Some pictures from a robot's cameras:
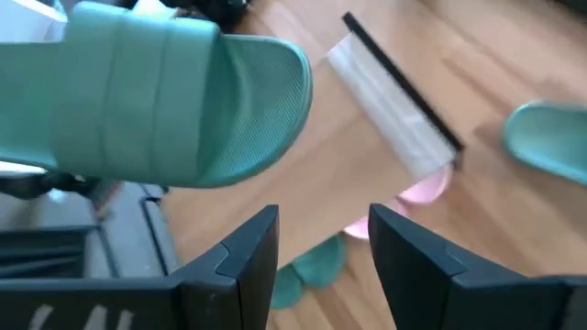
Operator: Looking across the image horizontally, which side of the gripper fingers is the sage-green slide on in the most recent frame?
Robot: Right.
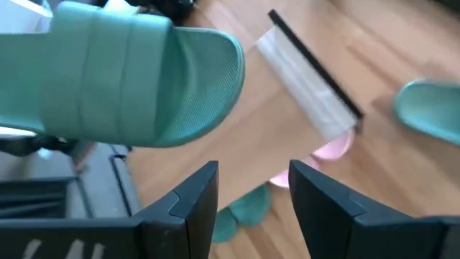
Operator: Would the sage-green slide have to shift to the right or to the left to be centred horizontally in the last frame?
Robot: Left.
